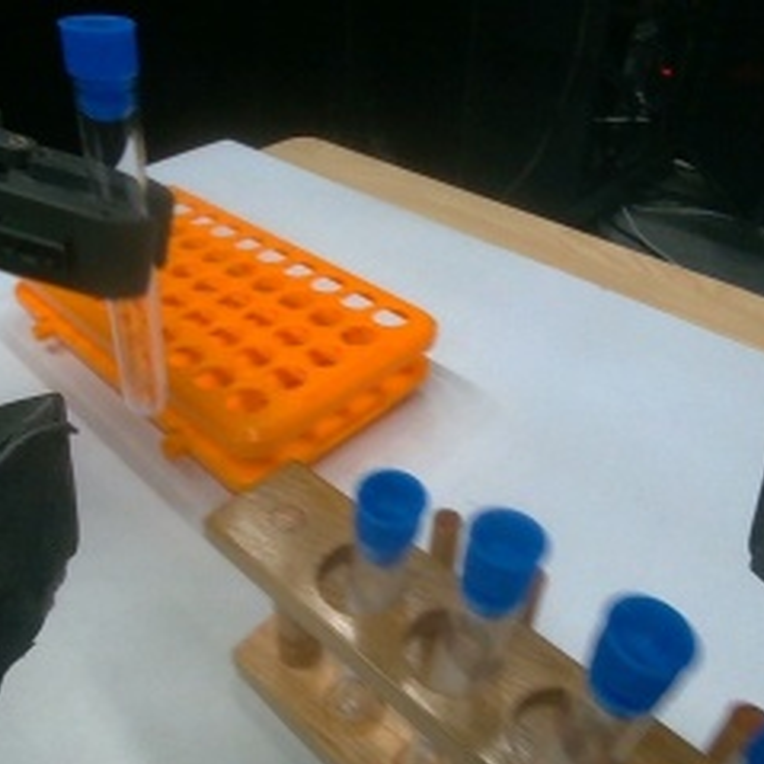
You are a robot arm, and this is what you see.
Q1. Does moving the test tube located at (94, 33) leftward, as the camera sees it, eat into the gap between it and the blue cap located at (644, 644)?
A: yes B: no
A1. B: no

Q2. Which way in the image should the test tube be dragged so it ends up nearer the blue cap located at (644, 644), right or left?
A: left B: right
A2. B: right

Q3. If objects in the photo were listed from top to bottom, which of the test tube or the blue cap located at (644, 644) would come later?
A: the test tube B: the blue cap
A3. B: the blue cap

